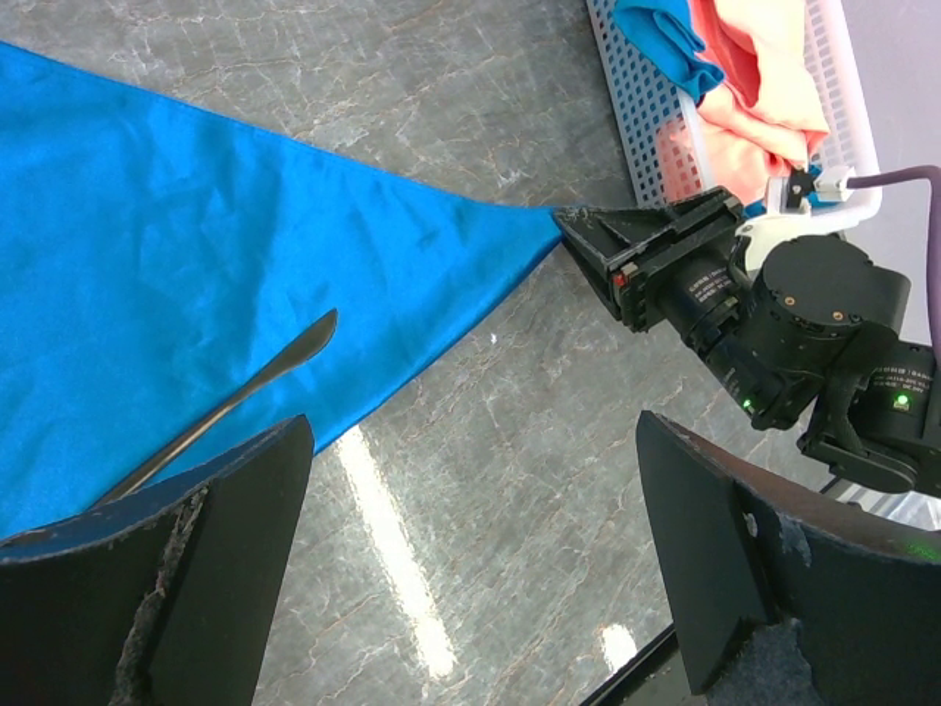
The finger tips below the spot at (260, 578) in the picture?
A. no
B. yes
A

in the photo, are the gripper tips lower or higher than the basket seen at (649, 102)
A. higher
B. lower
B

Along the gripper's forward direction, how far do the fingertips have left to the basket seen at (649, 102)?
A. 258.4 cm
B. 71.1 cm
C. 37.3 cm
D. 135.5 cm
C

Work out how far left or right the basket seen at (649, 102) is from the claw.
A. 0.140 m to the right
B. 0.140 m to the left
A

